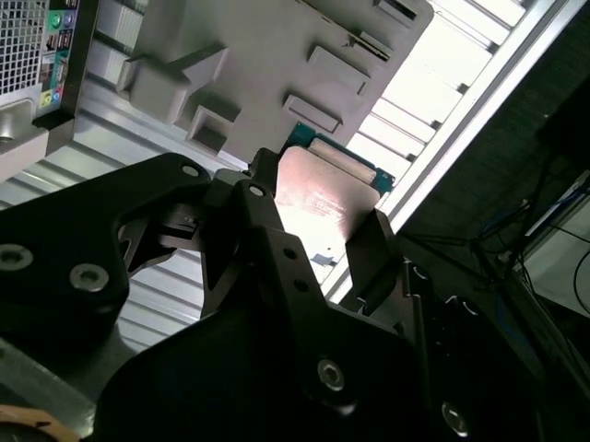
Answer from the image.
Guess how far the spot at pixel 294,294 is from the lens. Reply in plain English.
The camera sees the spot at pixel 294,294 at a depth of 0.076 m.
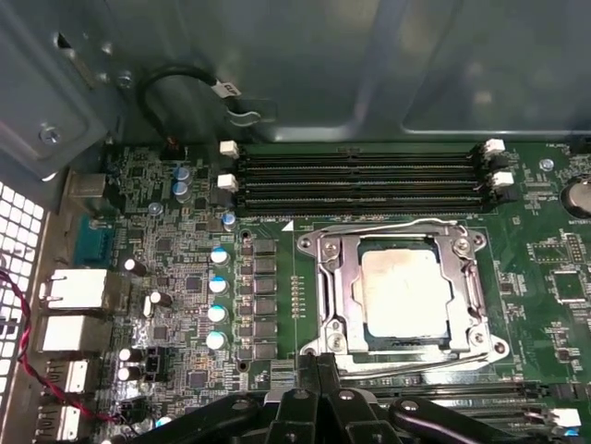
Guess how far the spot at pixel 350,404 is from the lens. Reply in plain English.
The camera sees the spot at pixel 350,404 at a depth of 0.102 m.
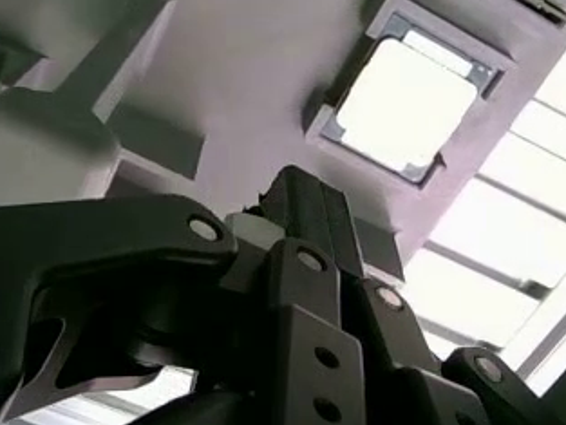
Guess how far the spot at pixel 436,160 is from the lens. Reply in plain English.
The camera sees the spot at pixel 436,160 at a depth of 0.297 m.
